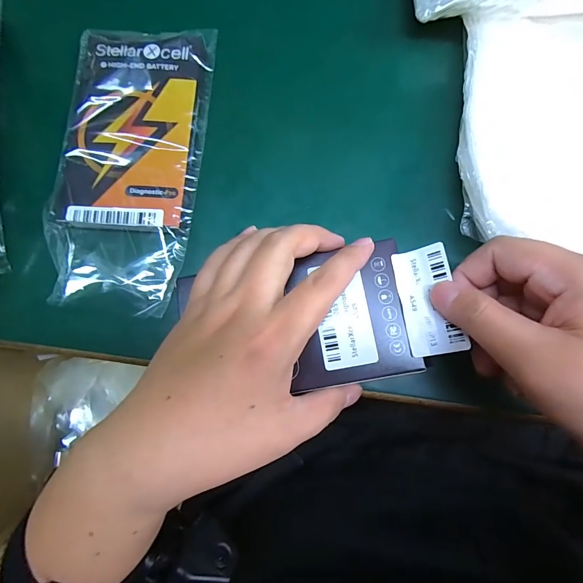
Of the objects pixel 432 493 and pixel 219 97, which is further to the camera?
pixel 432 493

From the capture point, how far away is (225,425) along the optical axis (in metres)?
0.139

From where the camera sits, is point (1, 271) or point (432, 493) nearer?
point (1, 271)

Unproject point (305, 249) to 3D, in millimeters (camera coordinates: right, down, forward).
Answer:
(7, -23, 179)

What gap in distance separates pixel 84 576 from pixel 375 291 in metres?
0.190

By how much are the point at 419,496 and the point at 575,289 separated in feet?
0.675

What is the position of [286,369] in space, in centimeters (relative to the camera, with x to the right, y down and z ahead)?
(-0.2, 3.5, 15.1)

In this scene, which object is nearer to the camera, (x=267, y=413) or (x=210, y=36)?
(x=267, y=413)

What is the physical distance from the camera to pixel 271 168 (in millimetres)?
226

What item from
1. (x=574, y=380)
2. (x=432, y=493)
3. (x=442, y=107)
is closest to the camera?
(x=574, y=380)

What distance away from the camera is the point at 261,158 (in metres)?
0.226

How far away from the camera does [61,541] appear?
5.73 inches

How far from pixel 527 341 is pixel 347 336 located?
84mm

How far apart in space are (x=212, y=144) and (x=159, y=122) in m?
0.035

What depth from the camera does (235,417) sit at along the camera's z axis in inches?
5.54

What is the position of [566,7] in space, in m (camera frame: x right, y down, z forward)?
(0.172, -0.177, 0.209)

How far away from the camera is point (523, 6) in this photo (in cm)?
21.2

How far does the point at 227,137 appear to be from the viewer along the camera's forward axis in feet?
0.733

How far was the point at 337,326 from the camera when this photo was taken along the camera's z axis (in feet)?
0.626

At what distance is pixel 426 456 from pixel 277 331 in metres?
0.220

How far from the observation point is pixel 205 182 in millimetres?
214

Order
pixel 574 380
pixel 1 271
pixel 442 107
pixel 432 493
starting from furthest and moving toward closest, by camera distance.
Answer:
pixel 432 493 → pixel 442 107 → pixel 1 271 → pixel 574 380

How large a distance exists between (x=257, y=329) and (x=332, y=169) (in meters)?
0.133
